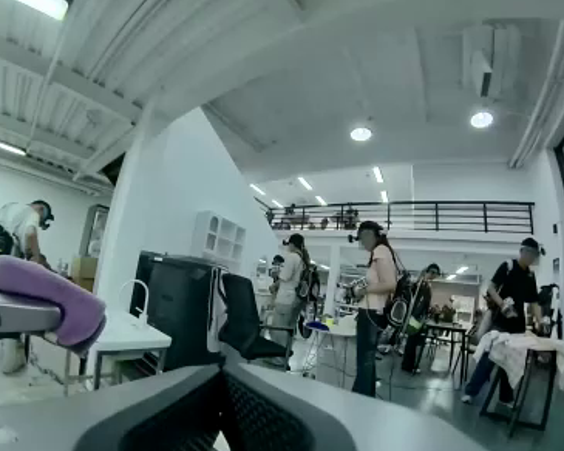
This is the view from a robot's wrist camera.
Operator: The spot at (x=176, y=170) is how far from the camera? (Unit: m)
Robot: Looks like 3.052 m.
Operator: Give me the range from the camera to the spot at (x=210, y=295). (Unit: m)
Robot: Somewhere near 1.885 m.
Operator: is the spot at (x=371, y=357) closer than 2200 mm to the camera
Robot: Yep.
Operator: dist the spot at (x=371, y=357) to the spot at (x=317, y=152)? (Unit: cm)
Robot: 677.6 cm or so.
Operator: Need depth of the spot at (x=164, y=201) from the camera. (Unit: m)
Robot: Somewhere near 2.850 m.
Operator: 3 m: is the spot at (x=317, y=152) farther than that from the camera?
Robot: Yep.
